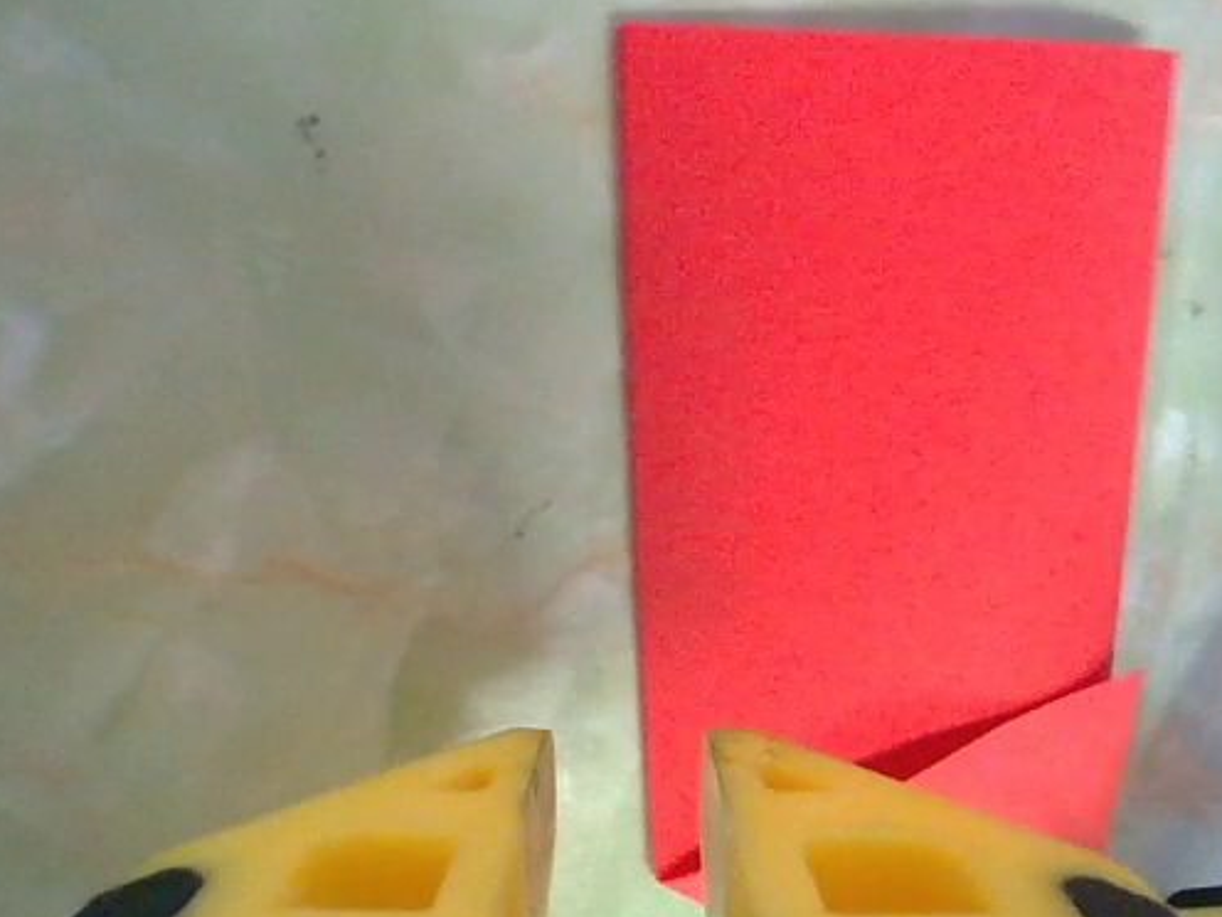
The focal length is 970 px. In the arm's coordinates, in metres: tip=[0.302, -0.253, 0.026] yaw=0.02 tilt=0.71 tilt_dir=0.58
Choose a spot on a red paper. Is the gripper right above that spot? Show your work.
Red paper: at (888, 255)
Spot straight below the gripper: (558, 671)
Offset right in the picture ≈ 0.048 m
Offset up in the picture ≈ 0.046 m
Picture right, in the arm's axes = (cos(yaw), sin(yaw)) = (cos(0.02), sin(0.02)) = (1.000, 0.020)
Picture up, in the arm's axes = (-sin(yaw), cos(yaw)) = (-0.020, 1.000)
Move = offset right × picture right + offset up × picture up = 0.048 × (1.000, 0.020) + 0.046 × (-0.020, 1.000) = (0.047, 0.047) m
New position = tip + move = (0.302, -0.253) + (0.047, 0.047) = (0.349, -0.206) m
Length of the move = √(0.047² + 0.047²) = 0.066 m
Lined up (within 0.02 m)? 0.066 ≥ 0.02, so no
